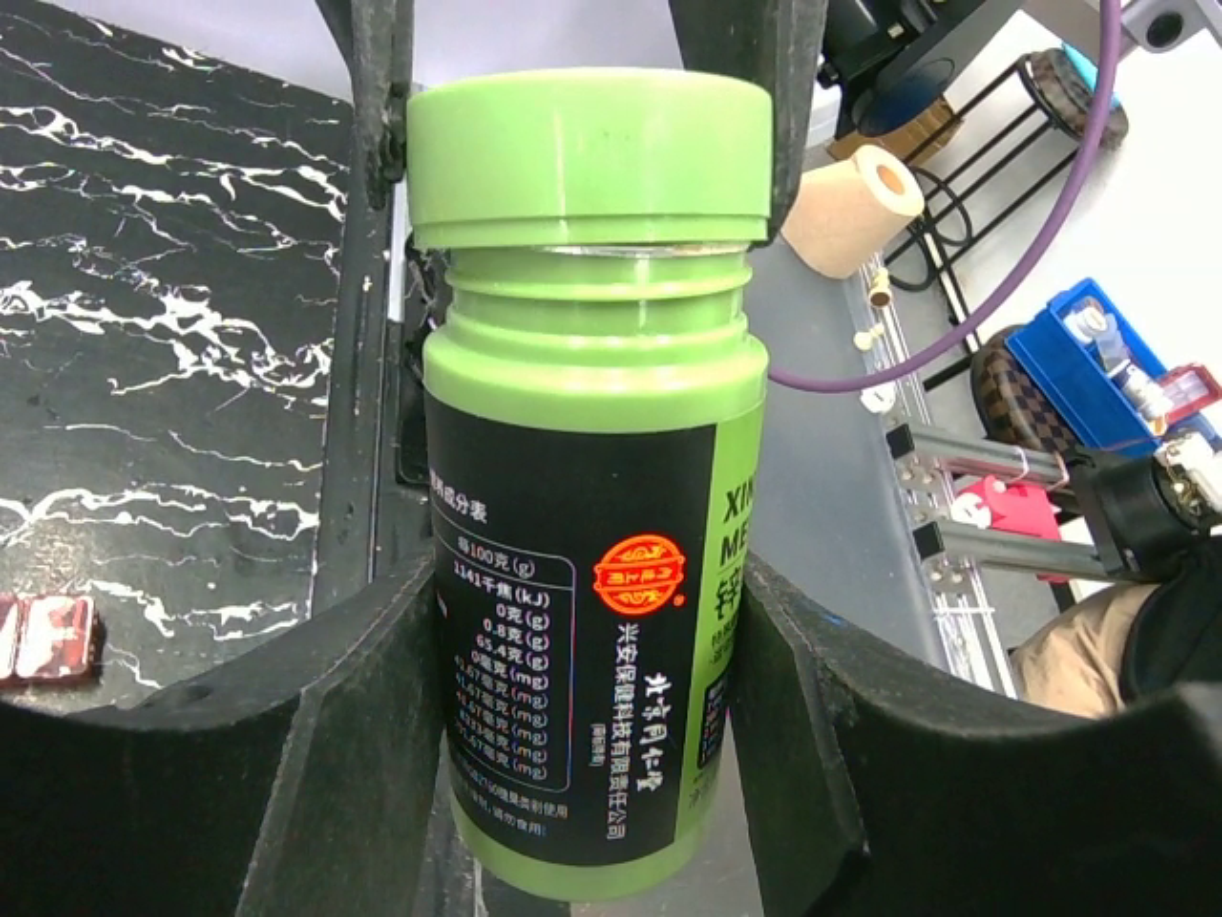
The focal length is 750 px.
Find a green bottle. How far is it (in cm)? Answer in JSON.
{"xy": [596, 199], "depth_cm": 8.0}
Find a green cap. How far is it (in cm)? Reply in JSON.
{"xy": [545, 157], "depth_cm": 7.9}
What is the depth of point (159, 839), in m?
0.05
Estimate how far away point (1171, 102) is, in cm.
200.5
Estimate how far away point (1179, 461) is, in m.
0.80
